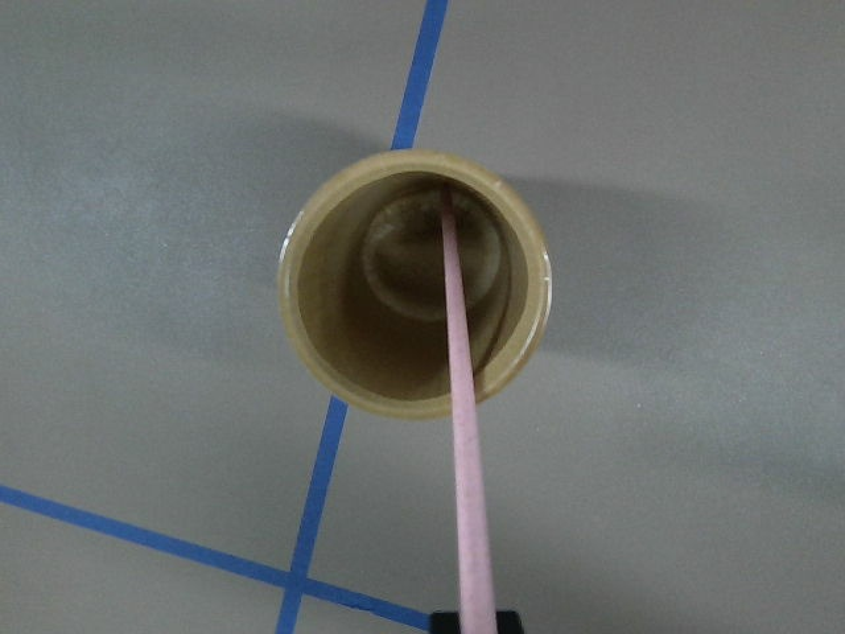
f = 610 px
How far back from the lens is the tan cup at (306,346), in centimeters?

19 centimeters.

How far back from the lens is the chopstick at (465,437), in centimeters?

16 centimeters.

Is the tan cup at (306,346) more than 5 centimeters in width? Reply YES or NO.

YES.

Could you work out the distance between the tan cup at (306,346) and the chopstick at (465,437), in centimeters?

I'd say 6 centimeters.

